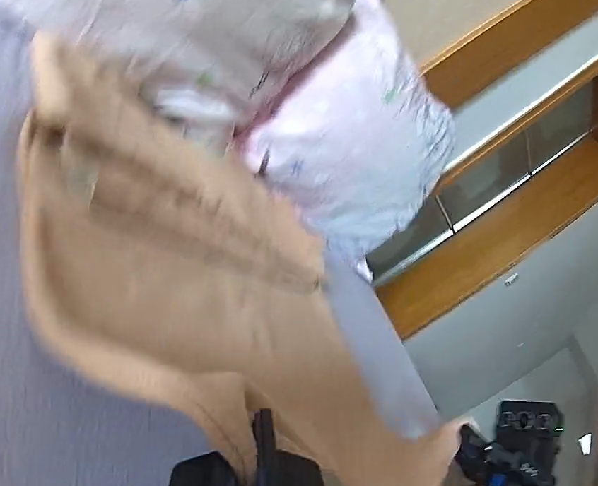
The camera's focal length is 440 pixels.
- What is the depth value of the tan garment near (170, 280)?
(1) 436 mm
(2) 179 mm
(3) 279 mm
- 3
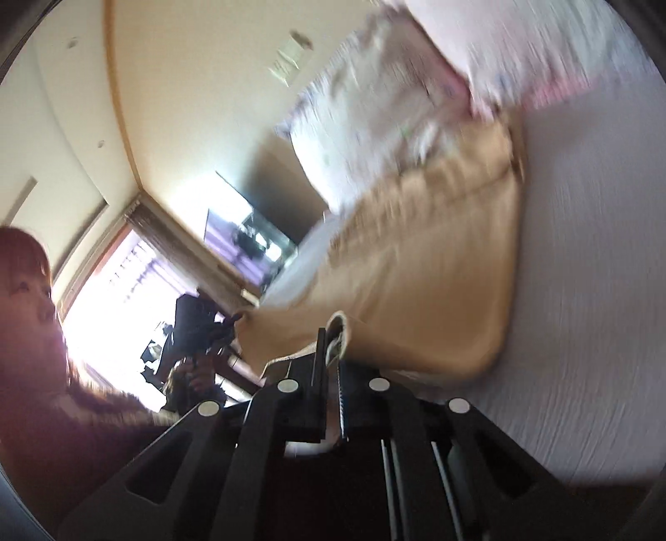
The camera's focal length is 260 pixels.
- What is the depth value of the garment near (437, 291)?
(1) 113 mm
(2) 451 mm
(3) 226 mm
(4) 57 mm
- 3
